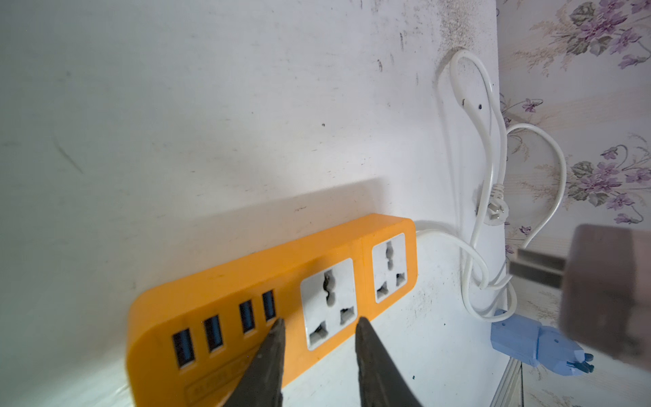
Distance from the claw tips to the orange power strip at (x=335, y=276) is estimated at 25 mm.
